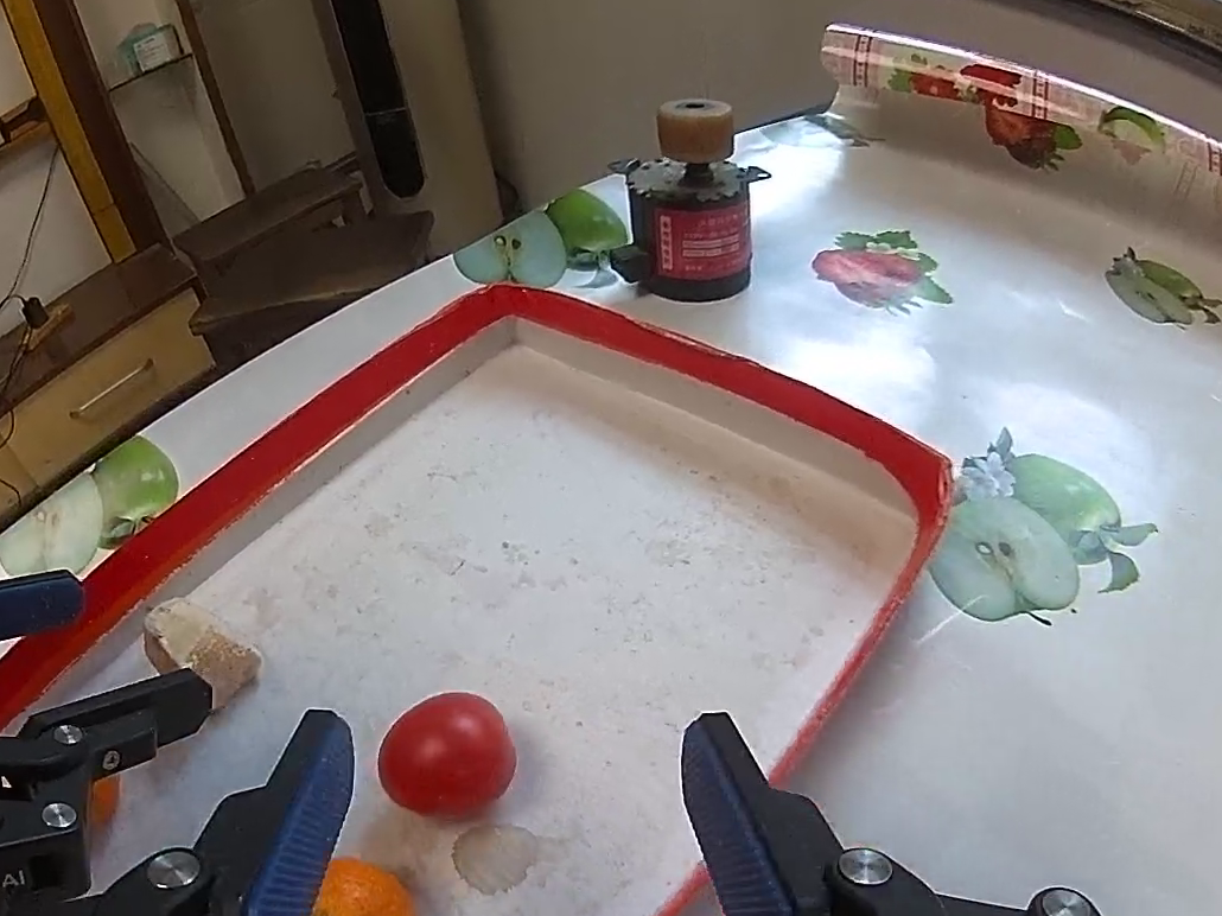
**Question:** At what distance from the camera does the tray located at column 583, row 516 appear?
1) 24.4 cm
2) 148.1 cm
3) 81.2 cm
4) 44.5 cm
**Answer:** 1)

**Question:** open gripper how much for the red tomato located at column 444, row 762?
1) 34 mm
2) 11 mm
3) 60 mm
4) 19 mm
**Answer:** 1)

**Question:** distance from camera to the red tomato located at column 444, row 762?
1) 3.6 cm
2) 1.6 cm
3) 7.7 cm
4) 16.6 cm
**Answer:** 4)

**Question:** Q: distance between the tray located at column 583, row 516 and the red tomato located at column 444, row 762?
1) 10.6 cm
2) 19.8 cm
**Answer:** 1)

